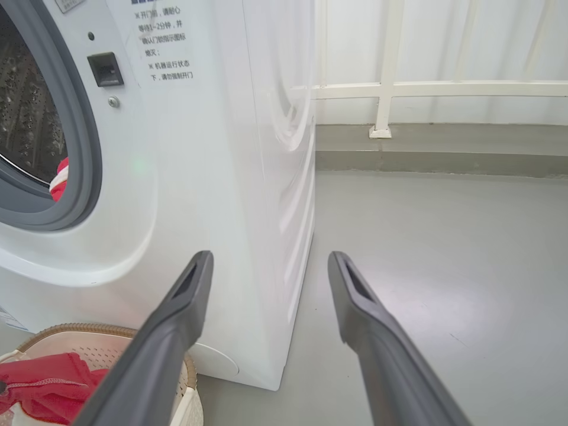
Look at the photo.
Find out if the basket near (77, 326) is farther than 60 cm from the camera
Reply YES or NO.
NO
Tell me the depth offset from the washing machine near (213, 178) to the grey floor near (474, 266). I need it in cm.
About 43.2 cm
camera to the surface at (534, 280) distance pls
I need it in cm.
About 59.6 cm
